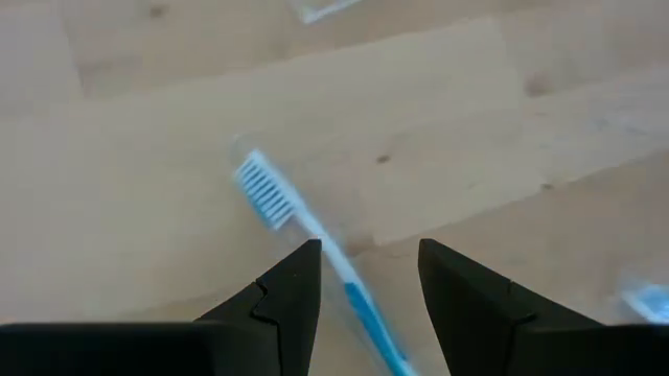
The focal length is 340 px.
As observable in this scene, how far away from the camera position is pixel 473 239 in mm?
153

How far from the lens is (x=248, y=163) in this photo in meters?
0.14

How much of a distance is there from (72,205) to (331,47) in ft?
0.40

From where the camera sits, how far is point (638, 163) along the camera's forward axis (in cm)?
17.3

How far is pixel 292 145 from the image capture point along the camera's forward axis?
0.14 metres

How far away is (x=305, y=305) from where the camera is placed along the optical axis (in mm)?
80

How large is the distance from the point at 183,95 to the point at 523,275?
0.17 metres

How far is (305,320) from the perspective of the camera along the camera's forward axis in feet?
0.27

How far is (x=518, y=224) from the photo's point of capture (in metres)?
0.16

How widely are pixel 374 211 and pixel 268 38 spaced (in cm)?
8.7

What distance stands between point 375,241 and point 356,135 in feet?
0.15

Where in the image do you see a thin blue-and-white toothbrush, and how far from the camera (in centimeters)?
(332, 251), 14.0 centimeters

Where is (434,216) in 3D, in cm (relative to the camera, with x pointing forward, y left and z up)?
(15.0, -4.3, -1.1)

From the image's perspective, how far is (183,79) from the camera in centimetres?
13.7

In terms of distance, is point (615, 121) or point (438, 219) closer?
point (438, 219)

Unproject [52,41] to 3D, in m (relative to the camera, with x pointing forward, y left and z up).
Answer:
(0.129, 0.109, 0.058)

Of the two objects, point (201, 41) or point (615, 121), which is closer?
point (201, 41)
